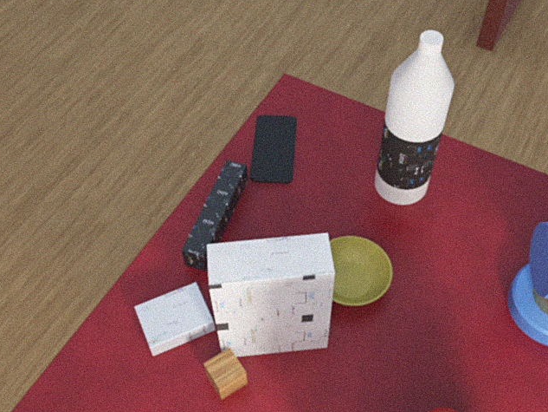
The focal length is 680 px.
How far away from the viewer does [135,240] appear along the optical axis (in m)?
2.222

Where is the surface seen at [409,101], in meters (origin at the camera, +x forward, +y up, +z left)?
(0.939, 0.143, -0.186)

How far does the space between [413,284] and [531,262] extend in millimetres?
178

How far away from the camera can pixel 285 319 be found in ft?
2.923

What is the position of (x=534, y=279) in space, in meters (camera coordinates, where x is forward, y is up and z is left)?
(0.927, -0.100, -0.355)

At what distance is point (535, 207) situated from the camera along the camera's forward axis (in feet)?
3.651

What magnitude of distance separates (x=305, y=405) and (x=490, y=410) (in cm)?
25.0

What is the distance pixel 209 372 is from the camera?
0.913 metres

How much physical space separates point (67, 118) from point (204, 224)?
1677 millimetres

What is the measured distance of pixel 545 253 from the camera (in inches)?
34.89

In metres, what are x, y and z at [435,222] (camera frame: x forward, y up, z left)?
(1.099, -0.027, -0.260)

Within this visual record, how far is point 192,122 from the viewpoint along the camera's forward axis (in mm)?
2525

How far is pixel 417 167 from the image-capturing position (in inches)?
41.17

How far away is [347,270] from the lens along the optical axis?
1.045 m

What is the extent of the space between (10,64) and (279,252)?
2264 millimetres

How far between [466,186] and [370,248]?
8.82 inches

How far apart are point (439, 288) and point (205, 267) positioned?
1.168 feet

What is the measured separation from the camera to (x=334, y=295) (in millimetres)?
1014
